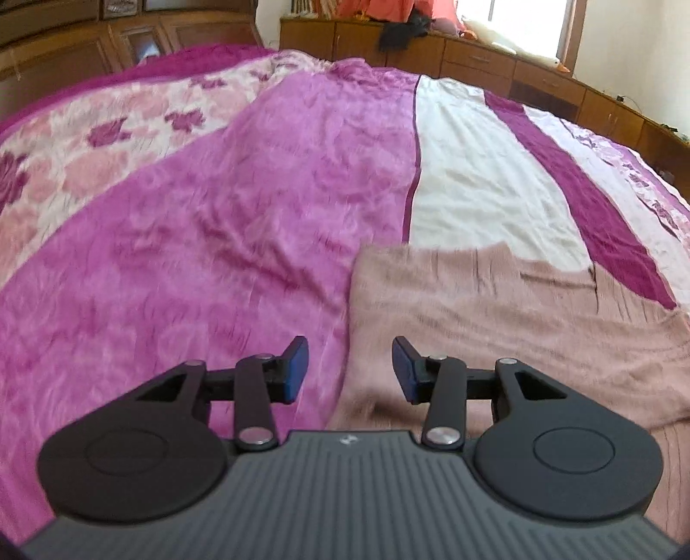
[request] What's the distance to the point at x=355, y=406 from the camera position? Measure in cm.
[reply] 18.9
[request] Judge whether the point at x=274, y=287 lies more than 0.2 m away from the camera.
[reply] yes
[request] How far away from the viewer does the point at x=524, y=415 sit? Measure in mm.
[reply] 60
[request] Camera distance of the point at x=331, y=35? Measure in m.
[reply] 1.848
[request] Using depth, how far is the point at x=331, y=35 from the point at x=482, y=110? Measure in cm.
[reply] 156.3
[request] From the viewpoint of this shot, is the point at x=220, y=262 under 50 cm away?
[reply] yes
